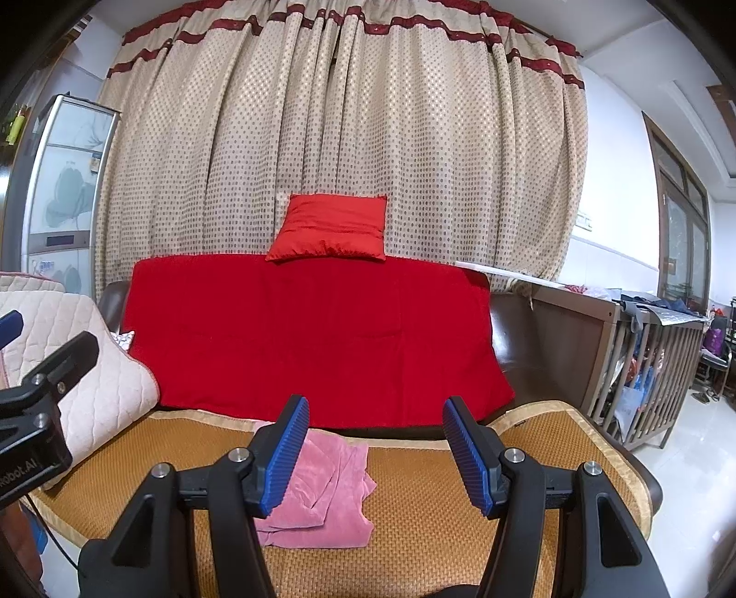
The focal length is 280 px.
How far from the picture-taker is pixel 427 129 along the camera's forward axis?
1.007 meters

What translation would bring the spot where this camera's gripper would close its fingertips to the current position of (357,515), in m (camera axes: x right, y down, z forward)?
(-0.033, 0.345, 0.340)

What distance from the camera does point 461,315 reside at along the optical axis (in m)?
1.021

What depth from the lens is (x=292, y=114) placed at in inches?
37.90

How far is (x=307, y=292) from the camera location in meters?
0.968

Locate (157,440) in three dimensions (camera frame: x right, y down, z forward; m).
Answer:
(-0.640, 0.348, 0.602)

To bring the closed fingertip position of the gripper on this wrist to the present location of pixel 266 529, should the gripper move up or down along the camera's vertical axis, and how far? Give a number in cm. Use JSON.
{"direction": "down", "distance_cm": 33.7}

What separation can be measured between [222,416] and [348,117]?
4.271ft

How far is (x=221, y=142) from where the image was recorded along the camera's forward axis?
3.117 feet

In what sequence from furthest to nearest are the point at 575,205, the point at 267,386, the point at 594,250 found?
the point at 594,250
the point at 575,205
the point at 267,386

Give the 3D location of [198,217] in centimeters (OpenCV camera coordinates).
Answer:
(-79.3, -47.8, 104.5)

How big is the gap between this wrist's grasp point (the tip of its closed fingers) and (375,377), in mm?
793

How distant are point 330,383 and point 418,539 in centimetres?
56.0

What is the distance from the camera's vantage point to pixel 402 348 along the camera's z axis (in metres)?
0.946

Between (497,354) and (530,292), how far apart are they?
1.077ft

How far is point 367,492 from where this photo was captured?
0.565 meters

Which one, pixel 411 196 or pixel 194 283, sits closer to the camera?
pixel 194 283

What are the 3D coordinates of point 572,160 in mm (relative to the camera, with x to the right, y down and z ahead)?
(1031, -844, 1014)

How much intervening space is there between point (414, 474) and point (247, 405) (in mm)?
568

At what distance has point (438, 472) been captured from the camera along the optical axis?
0.652 meters

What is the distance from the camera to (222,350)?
89.3cm

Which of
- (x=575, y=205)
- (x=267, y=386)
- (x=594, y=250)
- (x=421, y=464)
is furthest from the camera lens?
(x=594, y=250)

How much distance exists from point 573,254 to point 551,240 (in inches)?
10.32

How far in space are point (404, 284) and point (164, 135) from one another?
1.402 meters

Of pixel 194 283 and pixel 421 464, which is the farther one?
pixel 194 283

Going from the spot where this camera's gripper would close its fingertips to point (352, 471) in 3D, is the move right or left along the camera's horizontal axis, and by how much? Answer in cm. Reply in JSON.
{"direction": "left", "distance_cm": 5.1}

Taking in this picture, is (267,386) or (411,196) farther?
(411,196)
